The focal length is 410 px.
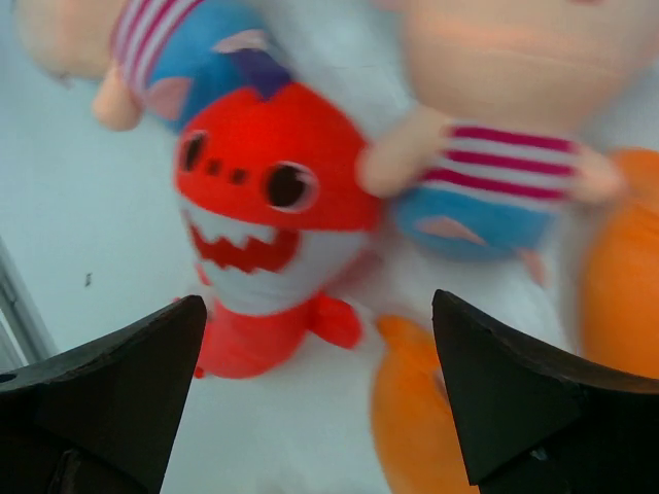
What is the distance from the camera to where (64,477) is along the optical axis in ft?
0.240

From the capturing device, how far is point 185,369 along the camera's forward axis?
130 millimetres

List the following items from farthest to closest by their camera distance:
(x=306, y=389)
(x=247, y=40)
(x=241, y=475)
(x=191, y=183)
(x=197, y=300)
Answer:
1. (x=241, y=475)
2. (x=306, y=389)
3. (x=247, y=40)
4. (x=191, y=183)
5. (x=197, y=300)

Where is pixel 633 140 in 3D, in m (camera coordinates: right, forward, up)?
(0.168, 0.223, 0.061)

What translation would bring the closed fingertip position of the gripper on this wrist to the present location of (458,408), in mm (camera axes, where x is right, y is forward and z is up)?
(43, -30, -27)

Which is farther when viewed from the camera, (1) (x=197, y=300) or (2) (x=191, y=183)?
(2) (x=191, y=183)

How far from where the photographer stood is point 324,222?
7.58 inches

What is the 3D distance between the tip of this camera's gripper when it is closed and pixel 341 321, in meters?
0.083

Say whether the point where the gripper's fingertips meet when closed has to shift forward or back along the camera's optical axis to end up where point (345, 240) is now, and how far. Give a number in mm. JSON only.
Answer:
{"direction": "forward", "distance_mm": 53}

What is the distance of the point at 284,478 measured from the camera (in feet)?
1.024

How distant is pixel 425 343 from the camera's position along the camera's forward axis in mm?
243

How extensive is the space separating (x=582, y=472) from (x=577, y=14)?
0.495ft

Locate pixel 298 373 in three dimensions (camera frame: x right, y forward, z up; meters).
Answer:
(-0.025, 0.300, -0.091)

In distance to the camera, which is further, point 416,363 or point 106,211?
point 106,211

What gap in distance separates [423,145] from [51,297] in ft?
1.169

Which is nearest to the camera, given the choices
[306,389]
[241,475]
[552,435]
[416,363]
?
[552,435]

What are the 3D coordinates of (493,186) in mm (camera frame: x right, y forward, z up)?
(73, 182, 28)

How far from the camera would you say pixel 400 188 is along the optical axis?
18.6 centimetres

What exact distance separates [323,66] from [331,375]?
21.3 cm

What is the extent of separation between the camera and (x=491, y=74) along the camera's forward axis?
15.9 centimetres

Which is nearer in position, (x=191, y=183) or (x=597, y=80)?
(x=597, y=80)

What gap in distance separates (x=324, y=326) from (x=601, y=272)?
5.73 inches

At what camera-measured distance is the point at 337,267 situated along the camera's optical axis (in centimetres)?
21.5

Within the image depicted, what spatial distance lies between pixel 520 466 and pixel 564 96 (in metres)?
0.143

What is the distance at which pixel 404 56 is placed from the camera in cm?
18.3

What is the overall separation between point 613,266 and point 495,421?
14.7cm

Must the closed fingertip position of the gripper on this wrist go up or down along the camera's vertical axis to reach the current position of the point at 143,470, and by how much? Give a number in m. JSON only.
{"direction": "down", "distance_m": 0.037}
